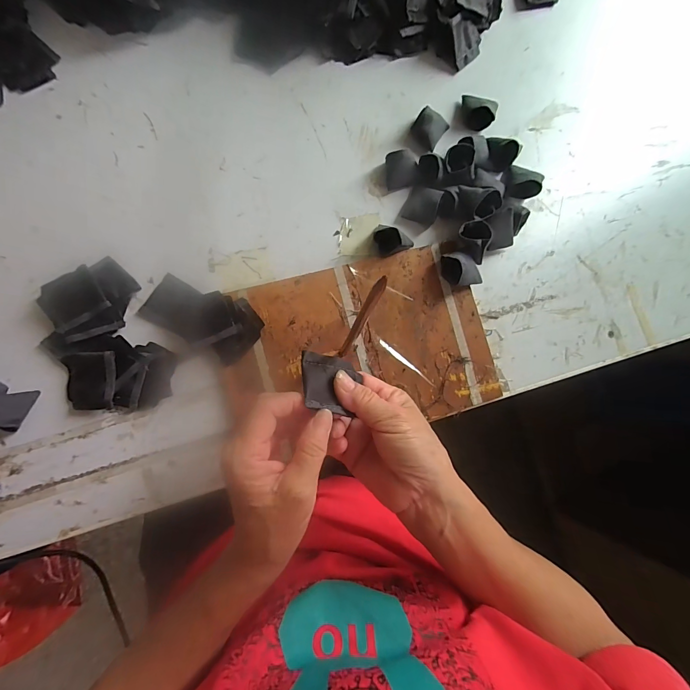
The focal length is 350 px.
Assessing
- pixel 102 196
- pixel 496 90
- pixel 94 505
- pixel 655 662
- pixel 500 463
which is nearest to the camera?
pixel 655 662

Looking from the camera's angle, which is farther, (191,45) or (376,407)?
(191,45)

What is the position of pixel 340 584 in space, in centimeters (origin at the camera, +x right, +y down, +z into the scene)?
(-0.3, 17.8, 25.7)

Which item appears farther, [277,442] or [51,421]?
[51,421]

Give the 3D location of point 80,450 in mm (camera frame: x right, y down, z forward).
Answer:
(-252, 100, 331)

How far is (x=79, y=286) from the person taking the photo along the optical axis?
0.329m

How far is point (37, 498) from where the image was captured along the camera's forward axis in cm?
32.3

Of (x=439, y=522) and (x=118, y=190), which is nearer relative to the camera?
(x=439, y=522)

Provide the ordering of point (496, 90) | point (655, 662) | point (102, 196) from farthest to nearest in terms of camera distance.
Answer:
point (496, 90), point (102, 196), point (655, 662)

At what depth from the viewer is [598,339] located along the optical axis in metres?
0.393

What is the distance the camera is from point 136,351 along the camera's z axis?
332 mm

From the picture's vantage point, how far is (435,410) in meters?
0.355

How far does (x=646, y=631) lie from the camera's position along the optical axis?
0.714m

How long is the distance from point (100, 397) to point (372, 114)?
41.5cm

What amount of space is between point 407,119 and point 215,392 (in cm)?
37.0

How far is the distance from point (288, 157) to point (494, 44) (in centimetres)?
29.5

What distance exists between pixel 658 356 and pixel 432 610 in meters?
0.604

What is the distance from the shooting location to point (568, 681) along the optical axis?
201mm

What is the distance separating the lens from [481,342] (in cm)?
36.8

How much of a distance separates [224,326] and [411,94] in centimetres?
34.4

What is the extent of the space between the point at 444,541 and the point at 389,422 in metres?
0.091

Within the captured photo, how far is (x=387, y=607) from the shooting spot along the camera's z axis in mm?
247

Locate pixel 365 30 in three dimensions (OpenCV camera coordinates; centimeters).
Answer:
(2.3, -35.0, 38.6)
